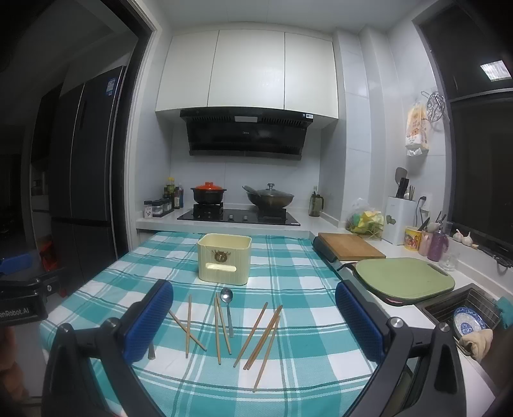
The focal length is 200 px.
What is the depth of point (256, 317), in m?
0.45
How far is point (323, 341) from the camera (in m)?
0.35
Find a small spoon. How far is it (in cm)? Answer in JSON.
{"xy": [227, 296], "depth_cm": 50.6}
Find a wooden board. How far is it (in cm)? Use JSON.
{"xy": [348, 246], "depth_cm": 74.1}
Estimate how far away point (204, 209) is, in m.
1.28
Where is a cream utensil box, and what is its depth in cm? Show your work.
Position in the image: (223, 255)
Edge pixels: (198, 257), (250, 261)
Span in the image = √((250 − 198)² + (261 − 257)²) = 52 px
Real span ≈ 15.9 cm
Distance from the camera = focal length × real span ÷ span in the image = 200 × 15.9 ÷ 52 = 61.2 cm
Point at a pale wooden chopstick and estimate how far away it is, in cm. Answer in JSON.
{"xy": [264, 307], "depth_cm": 48.4}
